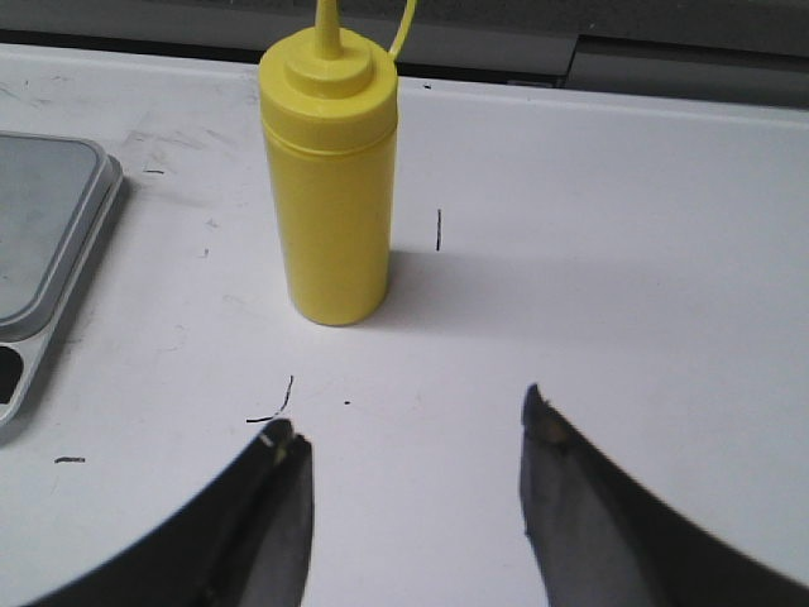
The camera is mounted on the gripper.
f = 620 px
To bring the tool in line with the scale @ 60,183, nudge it left.
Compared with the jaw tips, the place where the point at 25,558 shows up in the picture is lower.
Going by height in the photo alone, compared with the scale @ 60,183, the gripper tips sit lower.
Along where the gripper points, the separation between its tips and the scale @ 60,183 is 11.2 in.
